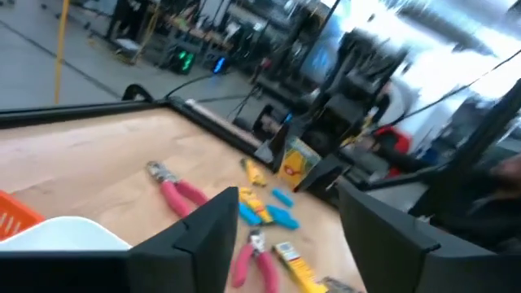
Query: With respect to the gripper, is the orange basket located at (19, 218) located on the left or on the right?
(a) left
(b) right
Result: (a) left
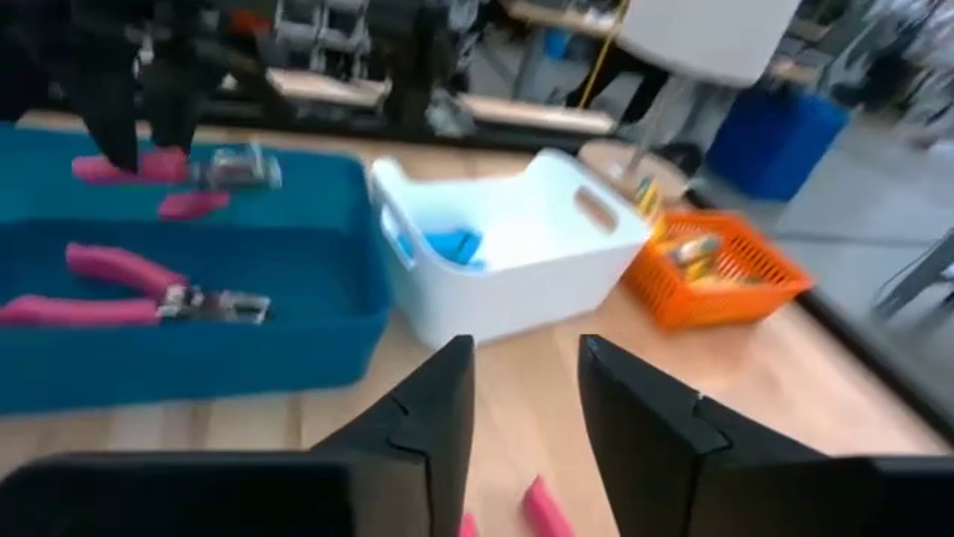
Query: With respect to the gripper, is the orange basket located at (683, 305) located on the left or on the right?
(a) right
(b) left
Result: (a) right
